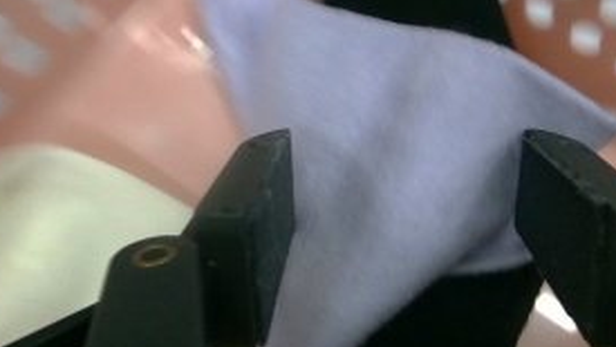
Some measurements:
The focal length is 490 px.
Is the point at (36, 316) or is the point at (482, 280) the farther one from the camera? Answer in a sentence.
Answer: I'd go with the point at (36, 316).
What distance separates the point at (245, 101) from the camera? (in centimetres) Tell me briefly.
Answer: Looks like 12 cm.
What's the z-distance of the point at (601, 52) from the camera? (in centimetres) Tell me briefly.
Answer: 12 cm from the camera.
